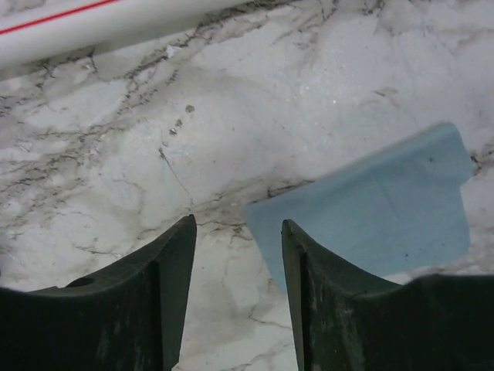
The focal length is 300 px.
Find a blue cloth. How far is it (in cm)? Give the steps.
Pixel: (388, 212)
Opposite edges: (348, 167), (393, 273)
Size in the image = sqrt((393 - 348)^2 + (273 - 167)^2) = 115 px
Real size ≈ 8.0 cm
Distance = focal length * real size / size in the image = 300 * 8.0 / 115 = 20.9 cm
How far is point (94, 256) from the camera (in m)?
0.220
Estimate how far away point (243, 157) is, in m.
0.199
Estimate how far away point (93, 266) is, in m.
0.221
